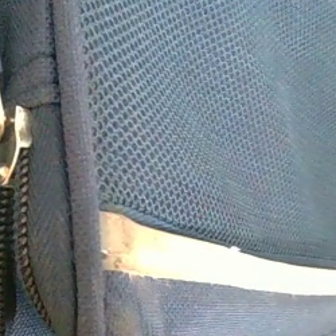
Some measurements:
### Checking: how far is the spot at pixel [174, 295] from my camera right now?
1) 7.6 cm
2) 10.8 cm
2

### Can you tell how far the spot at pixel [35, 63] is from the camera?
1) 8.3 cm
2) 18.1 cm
1

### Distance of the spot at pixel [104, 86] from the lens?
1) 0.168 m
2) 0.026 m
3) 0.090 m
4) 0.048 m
3

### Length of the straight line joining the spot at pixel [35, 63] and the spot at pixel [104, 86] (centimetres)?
1.3 cm

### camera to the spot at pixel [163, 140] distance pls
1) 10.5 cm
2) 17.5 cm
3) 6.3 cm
1

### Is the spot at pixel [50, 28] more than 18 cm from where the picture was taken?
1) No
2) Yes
1

